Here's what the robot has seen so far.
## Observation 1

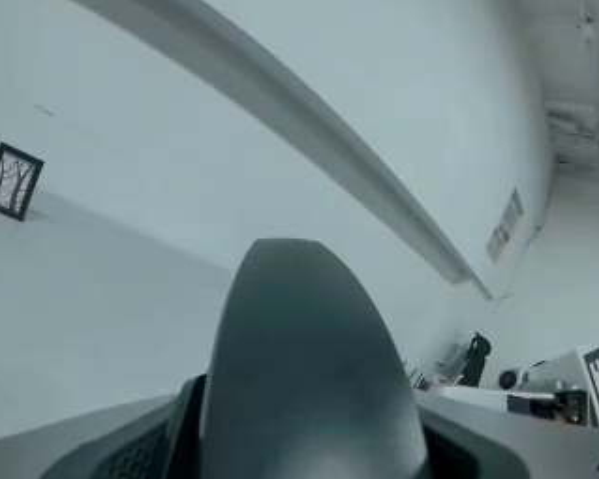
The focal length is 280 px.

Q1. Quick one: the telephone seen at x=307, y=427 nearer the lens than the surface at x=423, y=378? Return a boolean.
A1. true

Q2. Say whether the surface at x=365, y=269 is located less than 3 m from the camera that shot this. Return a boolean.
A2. true

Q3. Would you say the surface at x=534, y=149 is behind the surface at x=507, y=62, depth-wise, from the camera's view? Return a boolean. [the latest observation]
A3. true

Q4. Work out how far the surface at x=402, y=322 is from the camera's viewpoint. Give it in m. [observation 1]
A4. 1.75

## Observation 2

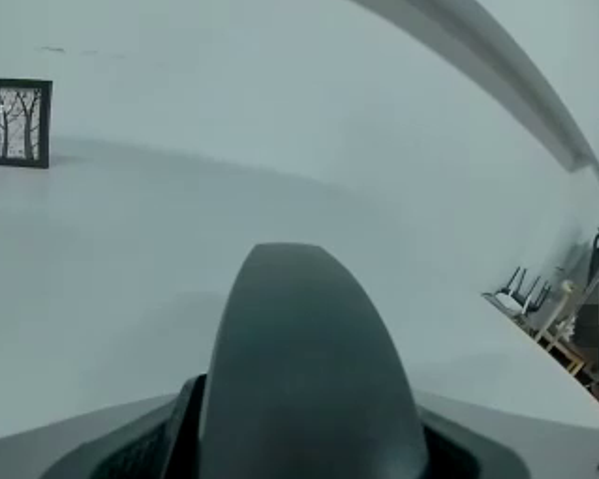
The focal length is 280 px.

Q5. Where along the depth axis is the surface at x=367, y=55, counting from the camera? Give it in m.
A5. 0.72

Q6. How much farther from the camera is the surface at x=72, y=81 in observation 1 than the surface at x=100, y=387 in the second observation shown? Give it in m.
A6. 0.49

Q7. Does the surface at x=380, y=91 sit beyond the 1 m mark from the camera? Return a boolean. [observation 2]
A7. false

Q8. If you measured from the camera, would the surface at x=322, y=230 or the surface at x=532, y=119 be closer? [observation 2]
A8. surface at x=322, y=230

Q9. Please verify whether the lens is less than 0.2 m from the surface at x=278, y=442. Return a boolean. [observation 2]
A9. true

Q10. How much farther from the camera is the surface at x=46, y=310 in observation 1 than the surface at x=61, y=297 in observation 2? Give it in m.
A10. 0.15

